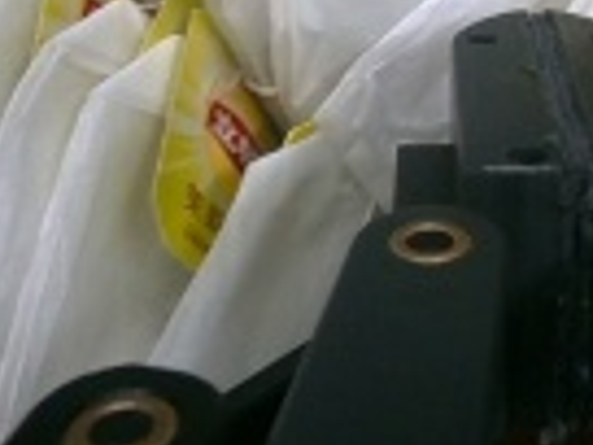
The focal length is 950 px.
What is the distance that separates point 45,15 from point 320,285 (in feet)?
0.137

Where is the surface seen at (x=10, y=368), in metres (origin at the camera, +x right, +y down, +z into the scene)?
(-0.026, 0.013, 0.097)

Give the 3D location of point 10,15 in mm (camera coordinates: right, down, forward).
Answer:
(-30, -22, 105)

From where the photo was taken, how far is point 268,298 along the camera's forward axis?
10.2 centimetres

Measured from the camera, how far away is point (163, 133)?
105 mm

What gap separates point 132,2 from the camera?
0.110 metres

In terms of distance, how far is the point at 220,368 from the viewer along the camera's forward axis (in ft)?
0.325

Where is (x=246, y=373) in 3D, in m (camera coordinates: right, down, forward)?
(-0.005, 0.015, 0.101)

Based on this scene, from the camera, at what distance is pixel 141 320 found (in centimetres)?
10.2

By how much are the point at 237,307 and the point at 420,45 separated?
3.5 centimetres

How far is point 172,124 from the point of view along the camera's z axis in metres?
0.105

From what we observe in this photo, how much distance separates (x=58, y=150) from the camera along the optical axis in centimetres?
10.2

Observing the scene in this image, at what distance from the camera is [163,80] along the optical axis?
0.349 feet

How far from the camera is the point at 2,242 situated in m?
0.099
